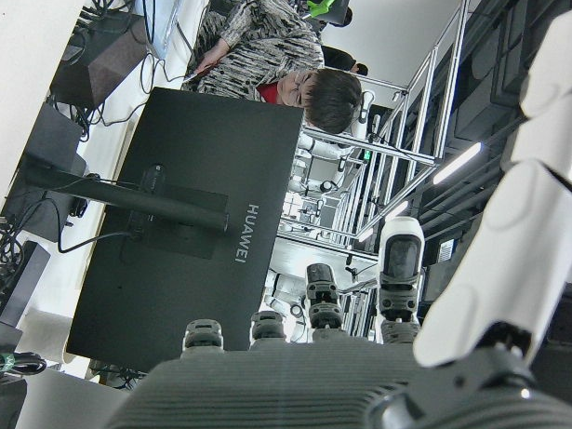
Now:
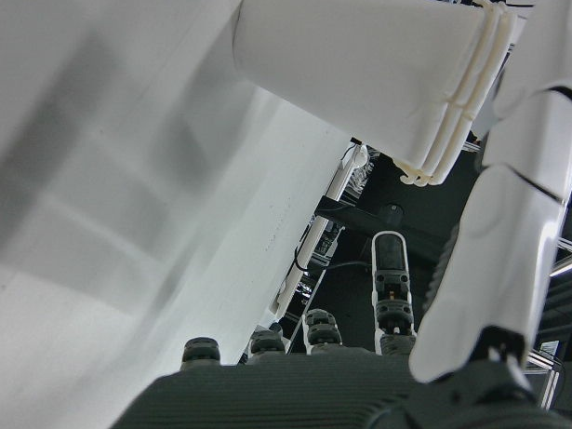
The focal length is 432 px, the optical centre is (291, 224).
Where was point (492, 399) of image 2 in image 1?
on the gripper
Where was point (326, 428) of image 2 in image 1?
on the gripper
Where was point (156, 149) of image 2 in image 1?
out of view
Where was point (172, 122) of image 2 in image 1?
out of view
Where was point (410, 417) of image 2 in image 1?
on the gripper
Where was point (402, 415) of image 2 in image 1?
on the gripper
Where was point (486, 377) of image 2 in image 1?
on the gripper
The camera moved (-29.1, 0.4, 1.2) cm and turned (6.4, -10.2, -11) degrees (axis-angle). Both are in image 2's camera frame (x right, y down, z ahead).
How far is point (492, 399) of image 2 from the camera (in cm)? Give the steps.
In image 1: it moves with the camera, so can't triangulate
Depth ≈ 7.6 cm
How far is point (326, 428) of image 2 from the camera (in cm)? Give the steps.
In image 1: it moves with the camera, so can't triangulate
Depth ≈ 8.3 cm
